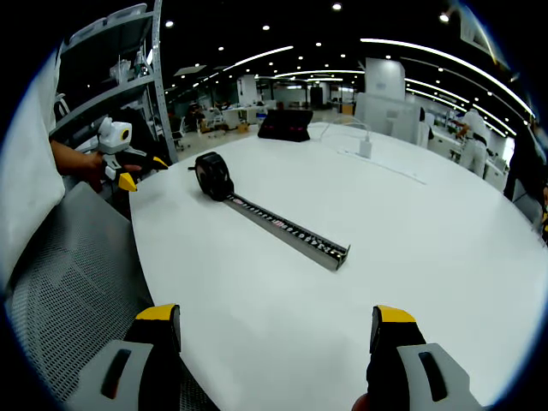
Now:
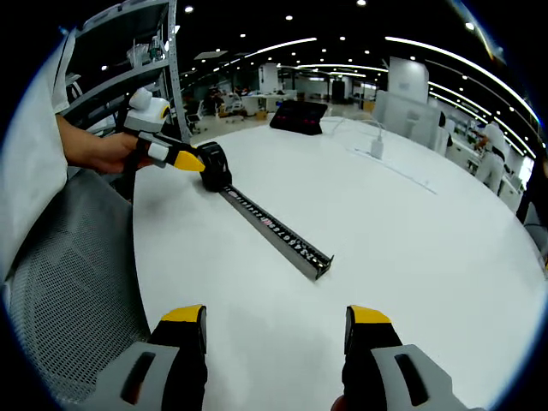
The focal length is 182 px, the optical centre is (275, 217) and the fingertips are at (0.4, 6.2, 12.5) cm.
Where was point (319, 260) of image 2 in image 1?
[338, 252]
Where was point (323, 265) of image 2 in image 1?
[341, 256]
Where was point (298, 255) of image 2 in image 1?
[316, 250]
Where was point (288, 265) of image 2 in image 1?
[306, 260]
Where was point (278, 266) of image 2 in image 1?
[295, 262]
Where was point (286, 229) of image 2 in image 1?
[299, 228]
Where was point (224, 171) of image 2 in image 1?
[226, 180]
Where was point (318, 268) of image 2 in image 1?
[338, 259]
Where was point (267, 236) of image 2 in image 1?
[281, 237]
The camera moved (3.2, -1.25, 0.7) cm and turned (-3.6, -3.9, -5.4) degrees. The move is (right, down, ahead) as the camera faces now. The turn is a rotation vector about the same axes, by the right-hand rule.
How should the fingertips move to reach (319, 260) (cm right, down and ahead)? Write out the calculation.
In image 1: (338, 252)
Lens distortion: small
Corrected for the turn = (338, 252) rotated by (3.6, 3.9, 5.4) degrees = (348, 247)
Shift in x = 348 - 319 = 29 px
Pixels from centre = 348 - 275 = 73 px
Depth = (focal length * move right - pixels from centre * move ahead) / shift = (182 * 3.2 - 73 * 0.7) / 29 = (582.4 - 51.1) / 29 = 531.3 / 29 = 18.3 cm
Right of the camera ≈ 4.6 cm
Down from the camera ≈ 4.5 cm
From the fingertips = (right, down, depth) - fingertips = (4.6, 4.5, 18.3) - (0.4, 6.2, 12.5) = (4.2, -1.7, 5.8) cm
Between the fingers? no
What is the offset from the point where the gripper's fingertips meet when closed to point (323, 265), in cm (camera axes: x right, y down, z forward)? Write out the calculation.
In image 1: (341, 256)
Lens distortion: small
Corrected for the turn = (341, 256) rotated by (3.6, 3.9, 5.4) degrees = (351, 252)
Shift in x = 351 - 323 = 28 px
Pixels from centre = 351 - 275 = 76 px
Depth = (focal length * move right - pixels from centre * move ahead) / shift = (182 * 3.2 - 76 * 0.7) / 28 = (582.4 - 53.2) / 28 = 529.2 / 28 = 18.9 cm
Right of the camera ≈ 5.2 cm
Down from the camera ≈ 5.3 cm
From the fingertips = (right, down, depth) - fingertips = (5.2, 5.3, 18.9) - (0.4, 6.2, 12.5) = (4.8, -0.9, 6.4) cm
Between the fingers? no
